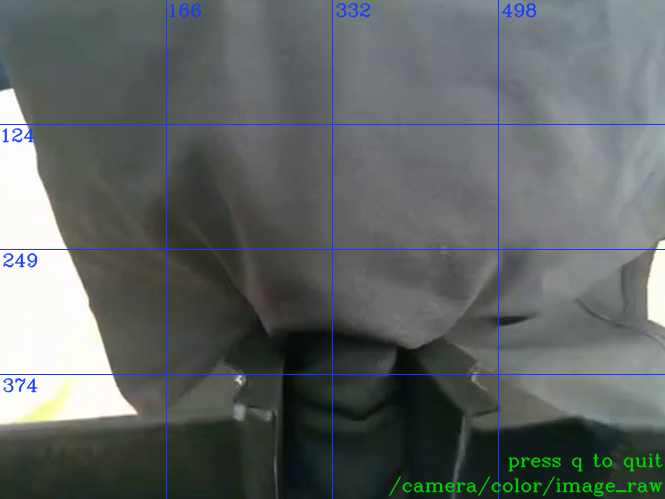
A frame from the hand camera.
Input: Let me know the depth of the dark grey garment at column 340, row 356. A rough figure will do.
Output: Its depth is about 8 cm.
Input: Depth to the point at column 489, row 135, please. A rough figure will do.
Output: 8 cm.
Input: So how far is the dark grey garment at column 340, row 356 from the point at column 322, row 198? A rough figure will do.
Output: It comes to 3 cm.
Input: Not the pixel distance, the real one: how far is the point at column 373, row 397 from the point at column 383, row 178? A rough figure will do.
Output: Around 4 cm, point to point.
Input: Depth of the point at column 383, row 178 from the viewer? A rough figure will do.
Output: Maybe 8 cm.
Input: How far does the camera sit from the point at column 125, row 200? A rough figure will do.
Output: The point at column 125, row 200 sits about 8 cm away.
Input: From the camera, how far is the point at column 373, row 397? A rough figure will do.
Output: Somewhere near 8 cm.
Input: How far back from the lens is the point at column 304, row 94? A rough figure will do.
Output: Estimated at 7 cm.
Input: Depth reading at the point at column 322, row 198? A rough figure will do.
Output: The point at column 322, row 198 sits about 7 cm away.
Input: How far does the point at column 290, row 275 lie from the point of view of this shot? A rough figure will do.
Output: It's roughly 8 cm from the lens.
